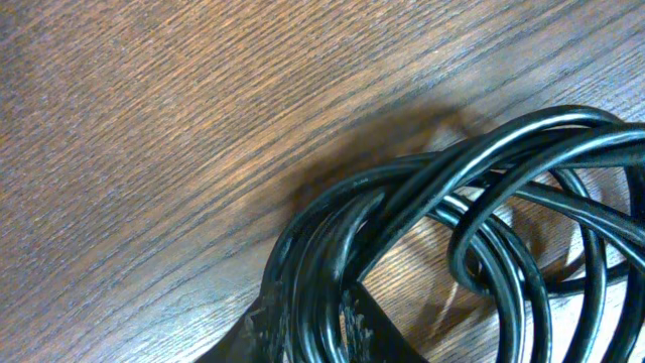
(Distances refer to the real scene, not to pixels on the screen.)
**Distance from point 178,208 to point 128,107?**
~37 millimeters.

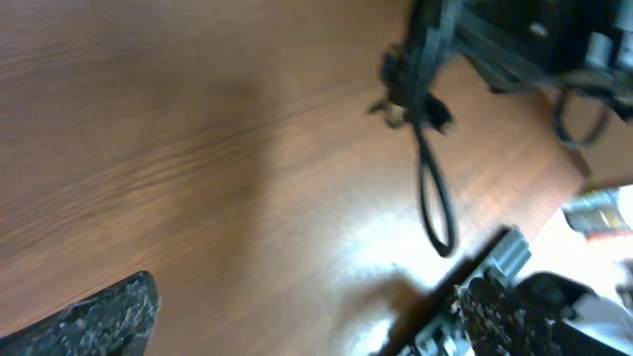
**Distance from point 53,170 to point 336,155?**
~327 millimeters.

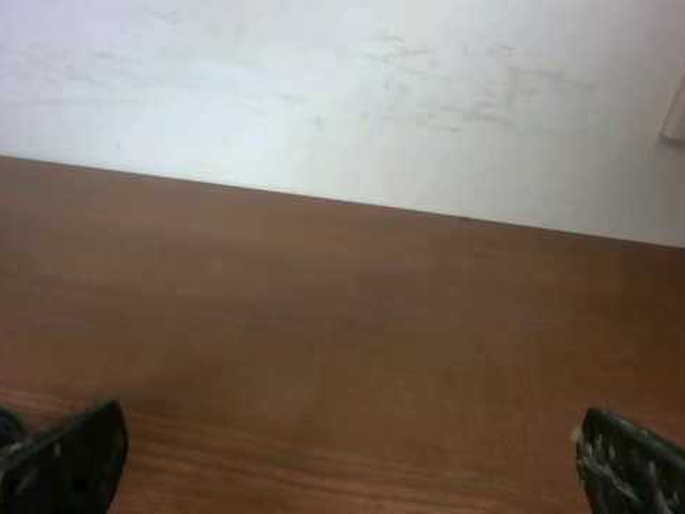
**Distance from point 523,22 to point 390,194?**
~248 millimeters.

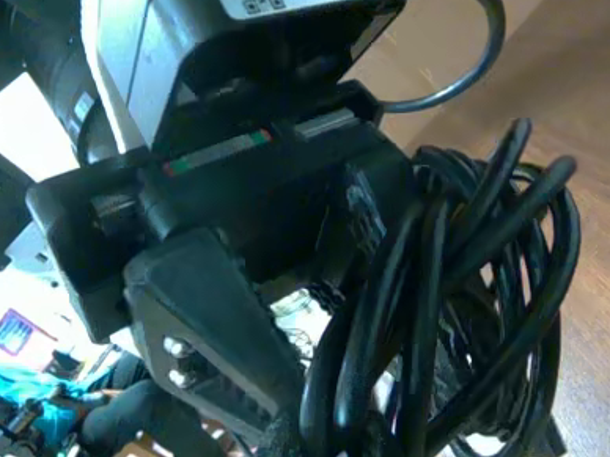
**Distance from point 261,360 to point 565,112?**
~596 millimeters.

